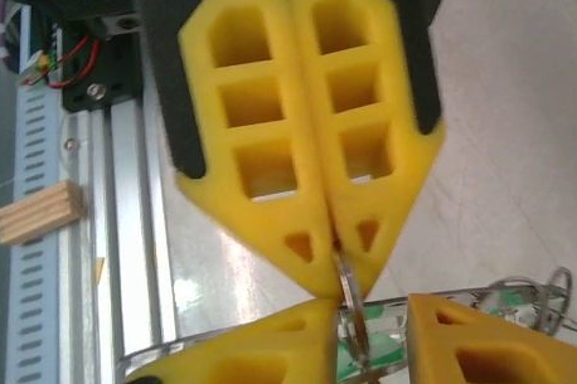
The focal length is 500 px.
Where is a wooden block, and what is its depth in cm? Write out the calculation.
Pixel: (47, 210)
Opposite edges: (31, 195), (46, 231)
Apparent size = √((46 - 31)² + (231 - 195)²) = 39 px
Actual size ≈ 3.1 cm
Depth = focal length · actual size / apparent size = 500 · 3.1 / 39 = 39.7 cm
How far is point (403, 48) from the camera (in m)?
0.091
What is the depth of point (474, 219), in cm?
34.2
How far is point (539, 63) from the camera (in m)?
0.376
